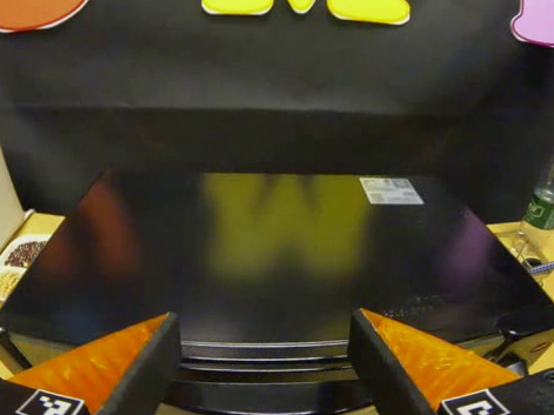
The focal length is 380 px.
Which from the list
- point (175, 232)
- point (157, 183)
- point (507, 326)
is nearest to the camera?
point (507, 326)

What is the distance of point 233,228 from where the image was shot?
0.756 ft

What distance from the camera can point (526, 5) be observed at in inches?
18.50

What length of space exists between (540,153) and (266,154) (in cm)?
55.3

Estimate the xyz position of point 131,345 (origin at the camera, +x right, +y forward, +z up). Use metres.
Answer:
(-0.051, 0.118, -0.057)

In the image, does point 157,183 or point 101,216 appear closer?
point 101,216

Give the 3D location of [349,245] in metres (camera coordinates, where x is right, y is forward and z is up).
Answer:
(0.043, 0.218, -0.026)

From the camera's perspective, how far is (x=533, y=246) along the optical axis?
462 millimetres

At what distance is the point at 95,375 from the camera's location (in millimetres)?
95

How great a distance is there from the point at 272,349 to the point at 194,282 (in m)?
0.06

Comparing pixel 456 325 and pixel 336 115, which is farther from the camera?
pixel 336 115

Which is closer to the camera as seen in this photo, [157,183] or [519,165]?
[157,183]

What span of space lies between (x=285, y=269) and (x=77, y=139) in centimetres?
50.3

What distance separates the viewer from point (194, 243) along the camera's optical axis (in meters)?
0.21

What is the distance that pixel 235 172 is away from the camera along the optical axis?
1.975ft

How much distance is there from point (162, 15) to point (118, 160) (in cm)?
27.1

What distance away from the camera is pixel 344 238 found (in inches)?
8.82

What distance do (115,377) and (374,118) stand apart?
0.57 meters

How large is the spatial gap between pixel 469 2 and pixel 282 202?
553mm

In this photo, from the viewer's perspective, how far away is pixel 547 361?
285 millimetres

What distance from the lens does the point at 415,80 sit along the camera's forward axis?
1.820ft

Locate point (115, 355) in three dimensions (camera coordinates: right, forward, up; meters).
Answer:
(-0.053, 0.109, -0.058)

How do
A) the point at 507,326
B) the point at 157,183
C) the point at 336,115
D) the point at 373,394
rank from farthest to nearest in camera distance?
the point at 336,115, the point at 157,183, the point at 507,326, the point at 373,394
